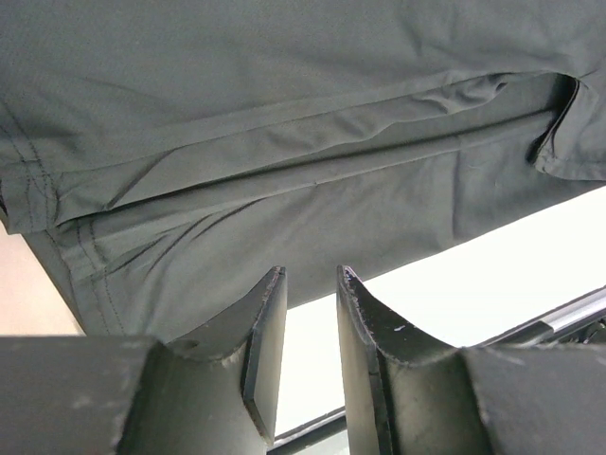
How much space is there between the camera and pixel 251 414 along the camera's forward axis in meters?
0.071

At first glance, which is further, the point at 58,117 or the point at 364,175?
the point at 364,175

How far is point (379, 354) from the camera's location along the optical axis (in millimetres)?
64

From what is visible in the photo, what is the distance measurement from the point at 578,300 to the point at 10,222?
0.598 metres

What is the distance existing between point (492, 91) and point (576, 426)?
0.281m

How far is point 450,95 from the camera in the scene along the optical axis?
25.1 cm

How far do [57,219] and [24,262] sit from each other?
0.034 meters

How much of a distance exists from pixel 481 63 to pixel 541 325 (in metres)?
0.380

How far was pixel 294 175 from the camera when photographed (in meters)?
0.233

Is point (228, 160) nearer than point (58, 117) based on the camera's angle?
No

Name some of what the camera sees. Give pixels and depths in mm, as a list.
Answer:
- black cloth (285,142): 222 mm

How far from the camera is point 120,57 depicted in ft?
0.560

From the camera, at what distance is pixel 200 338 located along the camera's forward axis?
7.8 cm

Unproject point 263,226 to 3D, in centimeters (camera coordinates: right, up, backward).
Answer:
(-2.9, 0.1, -24.3)

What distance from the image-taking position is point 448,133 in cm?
26.8

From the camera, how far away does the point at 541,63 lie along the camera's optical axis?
0.885ft

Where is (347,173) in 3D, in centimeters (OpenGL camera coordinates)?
(2.6, 3.6, -24.8)

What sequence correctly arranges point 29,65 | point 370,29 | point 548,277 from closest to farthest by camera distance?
point 29,65 → point 370,29 → point 548,277
